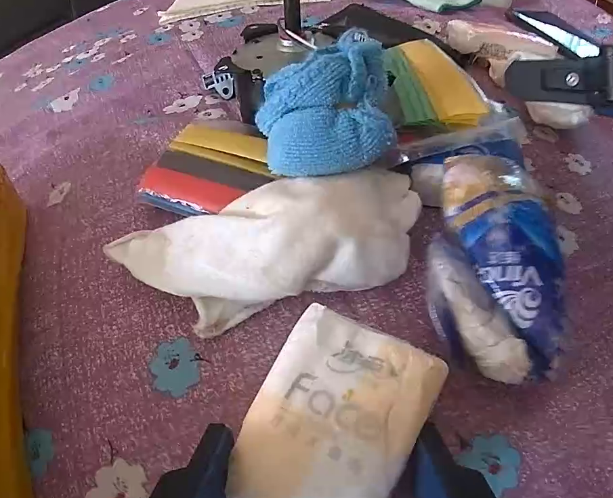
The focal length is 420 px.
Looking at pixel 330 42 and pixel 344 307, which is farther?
pixel 330 42

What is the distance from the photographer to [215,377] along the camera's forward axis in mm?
140

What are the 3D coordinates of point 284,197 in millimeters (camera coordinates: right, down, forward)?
(-8, -19, 148)

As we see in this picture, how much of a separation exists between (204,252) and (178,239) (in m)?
0.016

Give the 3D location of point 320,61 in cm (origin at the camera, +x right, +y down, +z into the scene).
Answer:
(0.4, -6.8, 13.9)

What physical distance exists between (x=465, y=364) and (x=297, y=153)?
0.095 meters

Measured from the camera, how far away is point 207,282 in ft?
0.481

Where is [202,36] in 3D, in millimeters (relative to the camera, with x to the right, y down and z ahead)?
(-97, -203, 347)

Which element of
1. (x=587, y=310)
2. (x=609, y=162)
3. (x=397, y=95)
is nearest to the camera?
(x=587, y=310)

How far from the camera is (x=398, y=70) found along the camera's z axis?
0.634ft

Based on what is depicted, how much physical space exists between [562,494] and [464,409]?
47mm

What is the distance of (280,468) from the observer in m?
0.099

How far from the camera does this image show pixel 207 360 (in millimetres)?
145

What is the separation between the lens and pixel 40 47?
466mm

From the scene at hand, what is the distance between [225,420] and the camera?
130 millimetres

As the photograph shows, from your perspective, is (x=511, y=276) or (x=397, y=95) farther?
(x=397, y=95)

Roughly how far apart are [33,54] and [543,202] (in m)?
0.628

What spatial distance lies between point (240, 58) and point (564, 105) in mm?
180

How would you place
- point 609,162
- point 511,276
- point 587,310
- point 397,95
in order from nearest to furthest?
point 511,276, point 587,310, point 397,95, point 609,162

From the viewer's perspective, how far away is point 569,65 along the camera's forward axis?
12.6 cm

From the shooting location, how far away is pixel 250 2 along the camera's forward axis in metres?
0.396

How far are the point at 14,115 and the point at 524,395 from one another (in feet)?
1.487
